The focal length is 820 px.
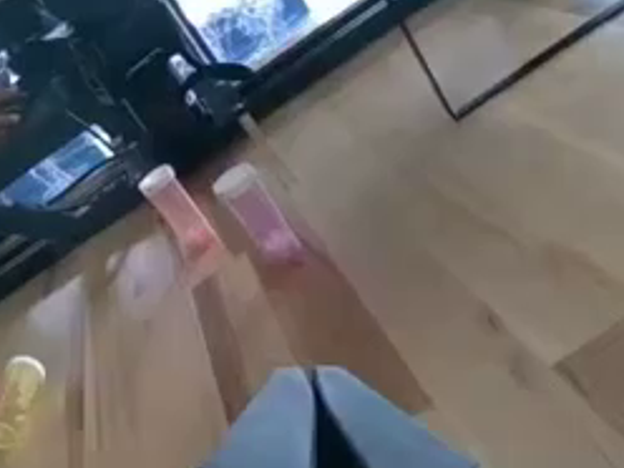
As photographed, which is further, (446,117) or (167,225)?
(167,225)

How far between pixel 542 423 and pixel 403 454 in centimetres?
23.7

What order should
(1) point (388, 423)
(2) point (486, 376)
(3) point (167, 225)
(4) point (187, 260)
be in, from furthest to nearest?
(3) point (167, 225) > (4) point (187, 260) > (2) point (486, 376) > (1) point (388, 423)

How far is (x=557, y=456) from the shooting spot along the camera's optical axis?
0.928 feet

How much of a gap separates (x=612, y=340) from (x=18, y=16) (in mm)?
432

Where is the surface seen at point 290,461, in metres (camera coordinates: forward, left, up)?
(0.076, 0.002, -0.021)

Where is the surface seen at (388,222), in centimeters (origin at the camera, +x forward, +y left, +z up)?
(47.1, -4.2, 0.6)

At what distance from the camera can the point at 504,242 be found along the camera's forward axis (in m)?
0.397

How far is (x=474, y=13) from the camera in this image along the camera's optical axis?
0.657 m

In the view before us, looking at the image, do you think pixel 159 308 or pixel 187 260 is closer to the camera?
pixel 159 308

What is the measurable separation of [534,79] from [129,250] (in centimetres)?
33.7

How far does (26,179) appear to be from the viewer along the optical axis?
1.085 meters

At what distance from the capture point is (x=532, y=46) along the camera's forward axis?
0.554m

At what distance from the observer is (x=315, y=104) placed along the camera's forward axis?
691mm

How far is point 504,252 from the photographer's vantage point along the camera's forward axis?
39.2cm

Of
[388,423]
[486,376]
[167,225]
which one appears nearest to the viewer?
[388,423]

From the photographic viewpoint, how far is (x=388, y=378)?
0.361 m

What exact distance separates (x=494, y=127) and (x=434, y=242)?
10.3cm

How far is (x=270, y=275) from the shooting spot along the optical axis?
495 millimetres

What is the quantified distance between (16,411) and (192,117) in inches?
12.55

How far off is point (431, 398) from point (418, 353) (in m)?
0.031

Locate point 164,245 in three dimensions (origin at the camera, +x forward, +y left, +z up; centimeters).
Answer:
(62.4, 11.5, -0.9)

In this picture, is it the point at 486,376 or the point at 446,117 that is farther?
the point at 446,117
